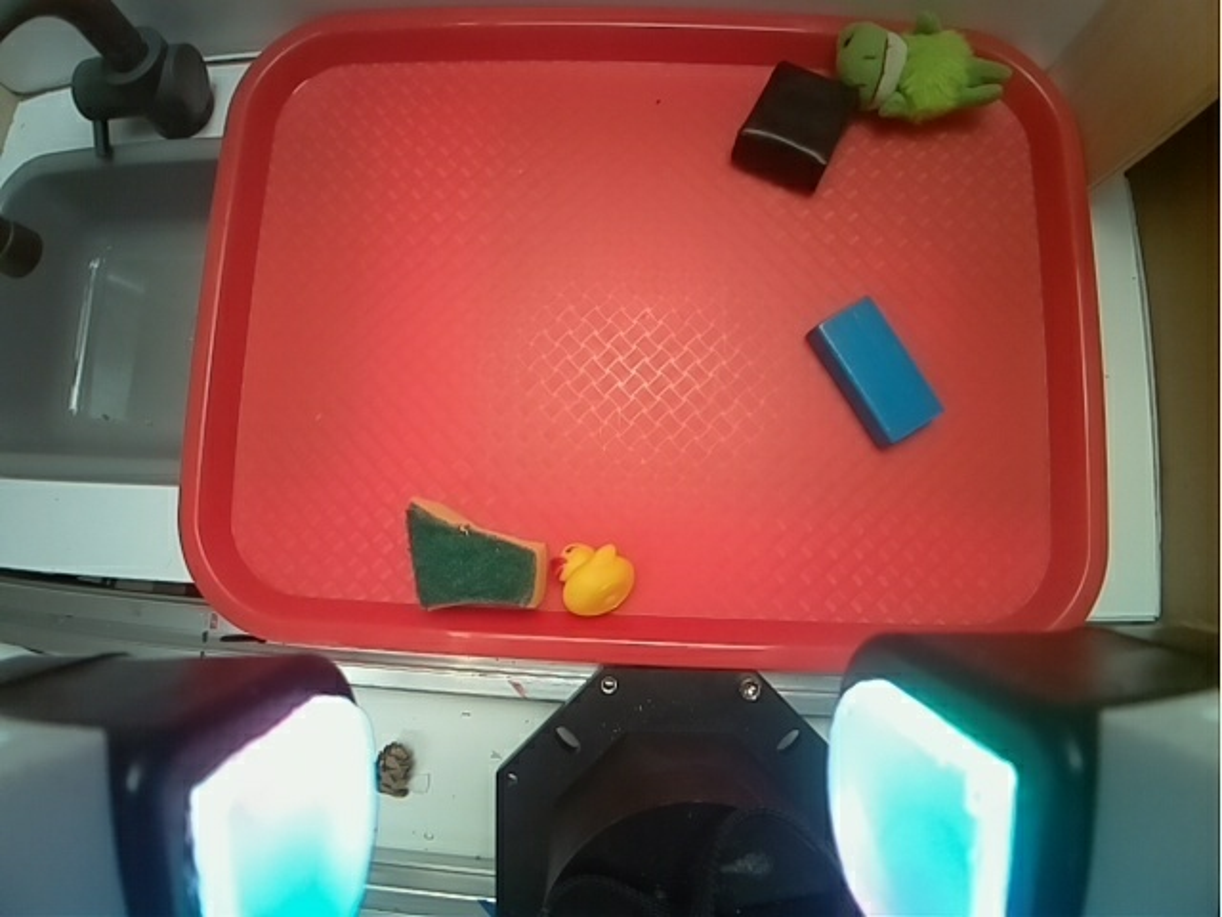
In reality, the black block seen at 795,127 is 1.6 in wide.
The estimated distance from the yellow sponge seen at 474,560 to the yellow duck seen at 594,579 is 2.0 in.
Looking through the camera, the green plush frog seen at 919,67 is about 10.6 in away.
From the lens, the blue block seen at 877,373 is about 10.7 in away.
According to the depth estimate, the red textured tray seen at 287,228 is 12.0 in from the camera.
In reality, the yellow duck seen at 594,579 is 1.3 in wide.
